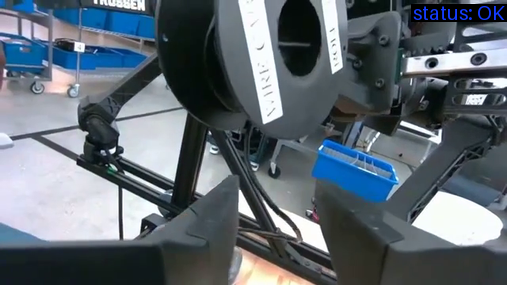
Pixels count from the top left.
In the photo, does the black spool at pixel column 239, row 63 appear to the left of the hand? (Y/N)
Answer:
Y
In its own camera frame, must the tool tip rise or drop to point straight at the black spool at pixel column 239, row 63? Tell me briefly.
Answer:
Up in the wrist-cam view.
